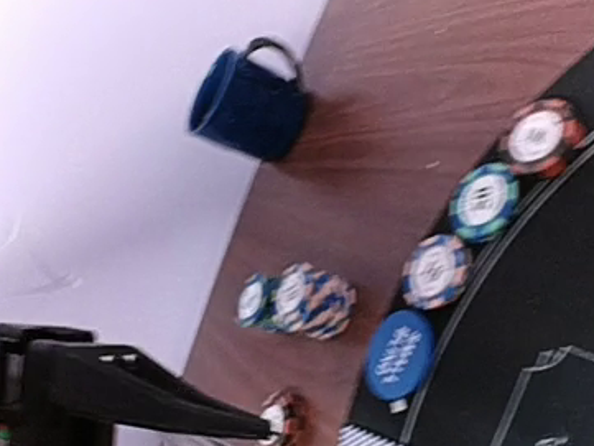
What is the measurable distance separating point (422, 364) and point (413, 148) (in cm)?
14.4

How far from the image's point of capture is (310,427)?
33.9 centimetres

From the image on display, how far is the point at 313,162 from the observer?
0.47 meters

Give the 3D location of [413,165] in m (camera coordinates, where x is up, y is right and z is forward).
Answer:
(0.036, 0.073, 0.343)

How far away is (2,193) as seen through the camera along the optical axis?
1.740 feet

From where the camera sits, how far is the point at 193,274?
24.16 inches

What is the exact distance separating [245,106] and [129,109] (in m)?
0.16

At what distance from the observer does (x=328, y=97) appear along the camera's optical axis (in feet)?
1.58

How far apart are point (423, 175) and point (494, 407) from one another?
15.3 cm

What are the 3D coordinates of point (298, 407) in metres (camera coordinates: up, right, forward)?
(-0.121, 0.000, 0.353)

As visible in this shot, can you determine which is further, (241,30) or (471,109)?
(241,30)

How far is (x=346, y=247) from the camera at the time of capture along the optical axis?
37.6 centimetres

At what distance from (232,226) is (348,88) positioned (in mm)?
231

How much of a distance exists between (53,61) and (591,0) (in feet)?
1.63

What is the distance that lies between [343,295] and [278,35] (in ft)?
1.25

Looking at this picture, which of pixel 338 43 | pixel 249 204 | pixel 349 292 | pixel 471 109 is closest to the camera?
pixel 471 109

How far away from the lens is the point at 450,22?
0.36 metres

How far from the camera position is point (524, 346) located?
0.22 meters

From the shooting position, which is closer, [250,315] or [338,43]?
[250,315]

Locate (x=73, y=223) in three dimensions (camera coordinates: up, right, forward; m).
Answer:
(0.002, -0.238, 0.563)

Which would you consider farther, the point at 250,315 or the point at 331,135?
the point at 331,135

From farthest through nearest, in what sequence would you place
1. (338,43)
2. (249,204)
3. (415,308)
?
1. (249,204)
2. (338,43)
3. (415,308)

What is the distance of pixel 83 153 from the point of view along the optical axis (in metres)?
0.56
